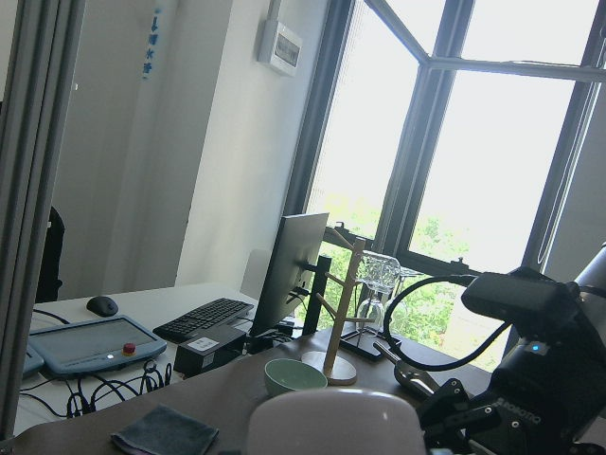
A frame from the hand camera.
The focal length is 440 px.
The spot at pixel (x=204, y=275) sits 278 centimetres from the camera.
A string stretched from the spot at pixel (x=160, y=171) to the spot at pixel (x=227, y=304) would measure 126 centimetres.
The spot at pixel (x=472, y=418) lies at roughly 33 centimetres from the camera.
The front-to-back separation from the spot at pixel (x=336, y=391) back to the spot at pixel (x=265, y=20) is 250 centimetres.
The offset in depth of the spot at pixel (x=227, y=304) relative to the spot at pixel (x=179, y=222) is -89 centimetres.
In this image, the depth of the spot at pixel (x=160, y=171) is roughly 259 centimetres.
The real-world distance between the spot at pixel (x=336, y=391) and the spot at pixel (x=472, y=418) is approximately 24 centimetres.
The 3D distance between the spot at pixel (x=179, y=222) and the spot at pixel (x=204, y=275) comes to 42 centimetres.
